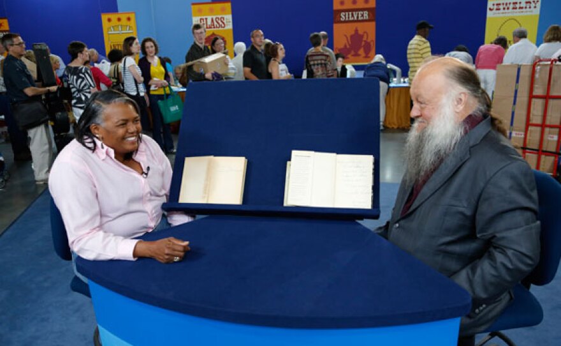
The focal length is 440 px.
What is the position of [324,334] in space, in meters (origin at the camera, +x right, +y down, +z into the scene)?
(0.12, 0.44, 1.19)

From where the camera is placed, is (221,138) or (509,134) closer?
(221,138)

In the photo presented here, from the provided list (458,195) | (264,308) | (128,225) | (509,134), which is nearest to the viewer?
(264,308)

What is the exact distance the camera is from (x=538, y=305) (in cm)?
166

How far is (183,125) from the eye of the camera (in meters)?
2.18

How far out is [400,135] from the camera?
7.20 m

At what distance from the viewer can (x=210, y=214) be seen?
6.53 feet

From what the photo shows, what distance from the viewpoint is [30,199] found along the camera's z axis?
4762 mm

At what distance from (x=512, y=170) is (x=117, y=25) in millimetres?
10335

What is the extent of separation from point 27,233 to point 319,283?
3552mm

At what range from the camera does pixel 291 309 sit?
3.85 ft

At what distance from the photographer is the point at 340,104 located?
2.03m

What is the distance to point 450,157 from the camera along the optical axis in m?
1.53

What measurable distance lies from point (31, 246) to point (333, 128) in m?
2.99

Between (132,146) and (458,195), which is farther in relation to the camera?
(132,146)

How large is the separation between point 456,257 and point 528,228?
0.26 m

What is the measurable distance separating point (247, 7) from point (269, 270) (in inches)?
366

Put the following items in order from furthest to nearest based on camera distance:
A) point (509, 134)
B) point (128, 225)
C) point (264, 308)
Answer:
point (509, 134), point (128, 225), point (264, 308)

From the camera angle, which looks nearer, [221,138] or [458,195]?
[458,195]

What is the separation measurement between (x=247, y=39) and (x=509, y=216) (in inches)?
365

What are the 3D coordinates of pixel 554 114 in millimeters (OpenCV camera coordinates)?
(2720, -578, 4375)

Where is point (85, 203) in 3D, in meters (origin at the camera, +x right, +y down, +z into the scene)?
(-0.73, 0.12, 1.65)

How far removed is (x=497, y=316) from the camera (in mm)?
1563
